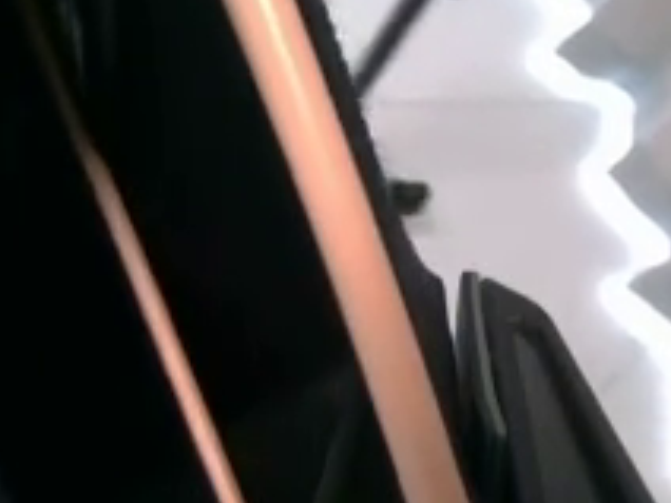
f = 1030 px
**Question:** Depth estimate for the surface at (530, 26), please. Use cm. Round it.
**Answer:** The surface at (530, 26) sits about 154 cm away.

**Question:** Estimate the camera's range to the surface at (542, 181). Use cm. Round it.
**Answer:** 144 cm.

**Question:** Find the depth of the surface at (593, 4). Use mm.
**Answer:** The camera is 1501 mm from the surface at (593, 4).

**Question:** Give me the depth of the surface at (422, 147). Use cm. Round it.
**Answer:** Its depth is about 139 cm.

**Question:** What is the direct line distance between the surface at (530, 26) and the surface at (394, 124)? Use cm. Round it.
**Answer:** Roughly 30 cm in a straight line.

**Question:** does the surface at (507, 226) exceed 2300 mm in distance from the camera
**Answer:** no

